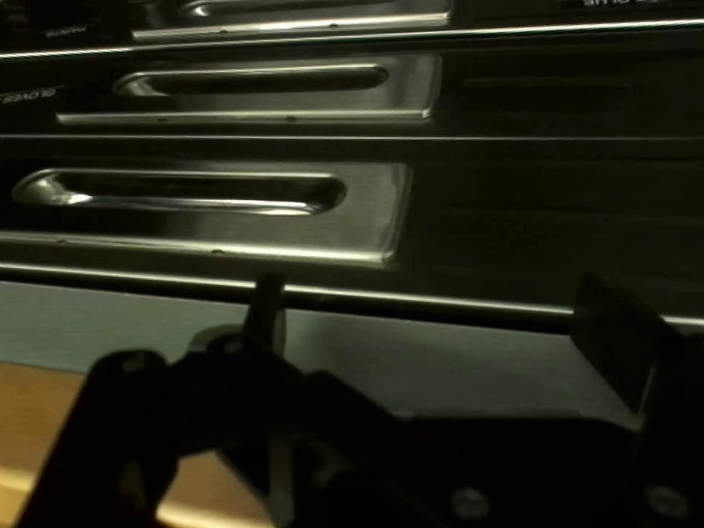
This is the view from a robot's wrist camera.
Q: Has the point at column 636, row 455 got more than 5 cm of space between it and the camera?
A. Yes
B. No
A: A.
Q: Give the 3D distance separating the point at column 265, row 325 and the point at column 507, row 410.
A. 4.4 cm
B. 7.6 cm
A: B.
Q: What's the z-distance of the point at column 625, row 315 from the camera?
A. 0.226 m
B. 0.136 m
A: B.
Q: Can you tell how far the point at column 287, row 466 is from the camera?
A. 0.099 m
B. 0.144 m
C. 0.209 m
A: A.
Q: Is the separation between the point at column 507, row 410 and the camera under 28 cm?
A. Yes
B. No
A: A.
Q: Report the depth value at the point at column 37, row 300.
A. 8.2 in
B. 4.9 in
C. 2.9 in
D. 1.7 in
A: A.
